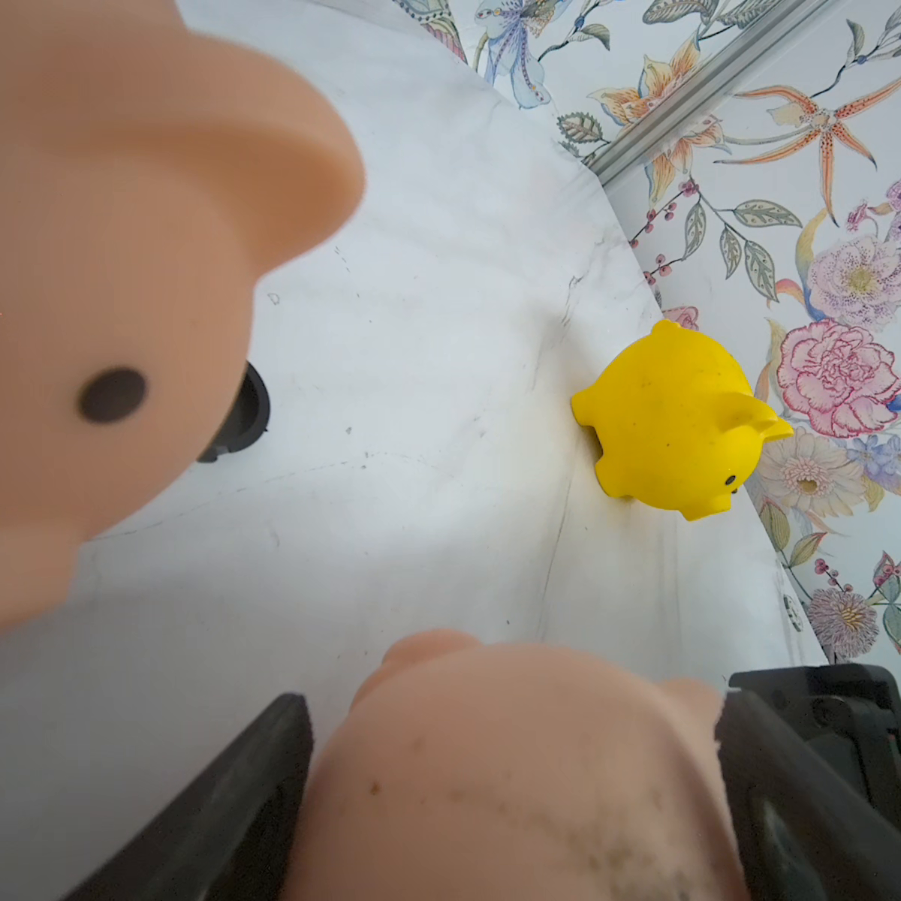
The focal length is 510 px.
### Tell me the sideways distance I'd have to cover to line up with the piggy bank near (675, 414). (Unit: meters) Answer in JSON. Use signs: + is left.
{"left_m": -0.093}

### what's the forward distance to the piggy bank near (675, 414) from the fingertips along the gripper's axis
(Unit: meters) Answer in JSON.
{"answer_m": 0.208}

